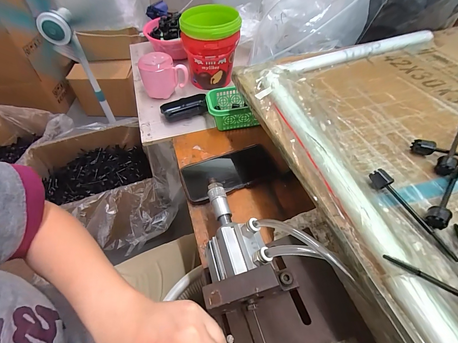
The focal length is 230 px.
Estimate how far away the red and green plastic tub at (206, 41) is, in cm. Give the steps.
Endpoints: (210, 3), (210, 90)
Actual size ≈ 21.5 cm
Size in the image = 90 - 3 = 87 px
Distance = focal length * actual size / size in the image = 230 * 21.5 / 87 = 56.8 cm
